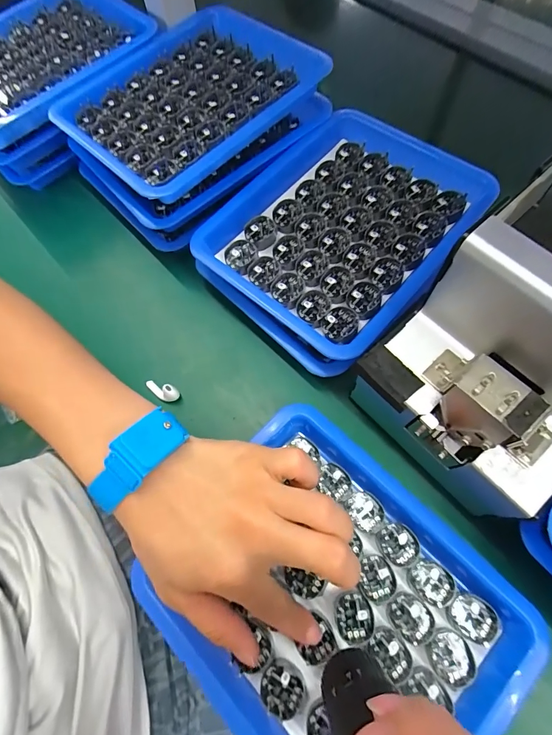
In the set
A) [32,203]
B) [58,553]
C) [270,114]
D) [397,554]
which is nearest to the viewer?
[397,554]

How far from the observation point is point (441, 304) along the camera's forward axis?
24.2 centimetres

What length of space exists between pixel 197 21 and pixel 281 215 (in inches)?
9.38

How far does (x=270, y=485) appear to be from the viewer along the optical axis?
21.8 cm

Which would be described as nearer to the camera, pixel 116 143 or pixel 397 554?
pixel 397 554

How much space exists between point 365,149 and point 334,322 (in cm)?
17.7

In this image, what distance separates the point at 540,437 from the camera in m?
0.203

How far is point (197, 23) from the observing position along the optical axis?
0.376 m

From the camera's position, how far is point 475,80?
0.832 metres

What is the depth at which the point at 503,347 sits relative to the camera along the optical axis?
8.92 inches

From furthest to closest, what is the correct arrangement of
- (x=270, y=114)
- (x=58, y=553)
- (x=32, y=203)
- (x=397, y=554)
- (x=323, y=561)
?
(x=32, y=203), (x=58, y=553), (x=270, y=114), (x=397, y=554), (x=323, y=561)

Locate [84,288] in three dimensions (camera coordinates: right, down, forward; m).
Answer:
(-0.199, -0.082, 0.384)

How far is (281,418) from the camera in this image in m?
0.283

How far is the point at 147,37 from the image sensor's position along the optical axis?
0.358m

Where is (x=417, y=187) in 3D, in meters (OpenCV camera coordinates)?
(0.123, -0.157, 0.322)

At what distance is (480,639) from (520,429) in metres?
0.145

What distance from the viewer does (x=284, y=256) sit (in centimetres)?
31.0

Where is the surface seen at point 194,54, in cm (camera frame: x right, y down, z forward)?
(-7.9, -30.4, 35.9)

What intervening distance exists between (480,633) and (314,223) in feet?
1.048

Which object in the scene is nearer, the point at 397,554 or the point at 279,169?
the point at 397,554

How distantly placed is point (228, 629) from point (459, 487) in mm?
169

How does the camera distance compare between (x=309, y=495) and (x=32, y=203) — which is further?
(x=32, y=203)

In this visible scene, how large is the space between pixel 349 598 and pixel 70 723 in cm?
24.0
